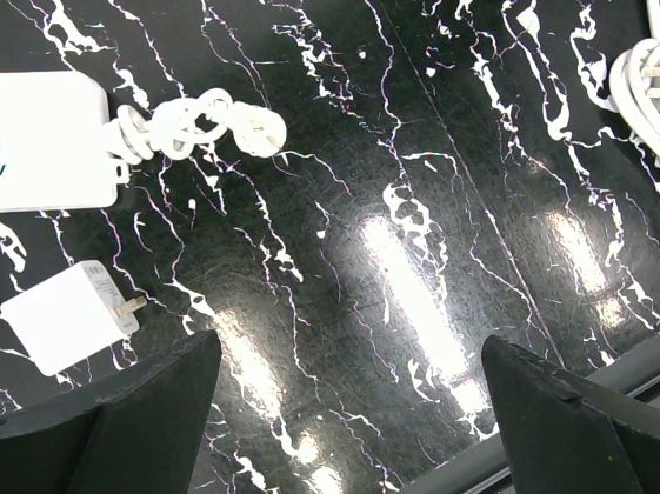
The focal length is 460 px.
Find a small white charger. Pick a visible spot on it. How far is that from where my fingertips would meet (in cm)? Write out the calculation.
Where the fingertips would meet: pixel (352, 346), depth ≈ 14.9 cm
Small white charger: pixel (75, 314), depth ≈ 28.2 cm
Forward = object depth − fingertip depth = 28.2 − 14.9 = 13.3 cm
Right of the fingertips ≈ -17.3 cm
Down from the fingertips ≈ -0.2 cm
Total distance = √(forward² + right² + down²) = √(13.3² + (-17.3)² + (-0.2)²) = 21.8 cm
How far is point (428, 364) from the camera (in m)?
0.339
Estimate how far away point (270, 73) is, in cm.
30.9
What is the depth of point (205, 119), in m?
0.298
